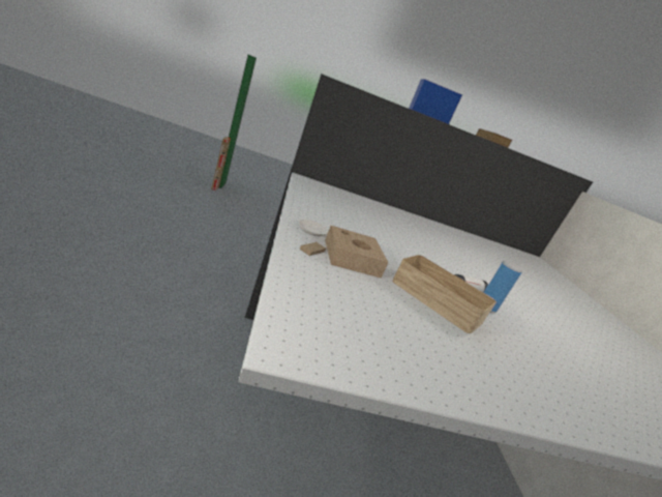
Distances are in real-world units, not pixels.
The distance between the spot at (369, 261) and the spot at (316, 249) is 0.134 m.
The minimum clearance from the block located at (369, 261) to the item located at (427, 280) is 0.031 m.
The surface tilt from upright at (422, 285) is 0°.
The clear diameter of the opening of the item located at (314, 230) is 0.085 m.
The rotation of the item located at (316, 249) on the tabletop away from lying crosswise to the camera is 54°.
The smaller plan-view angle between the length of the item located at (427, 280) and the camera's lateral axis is 41°.
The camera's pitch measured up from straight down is 68°.
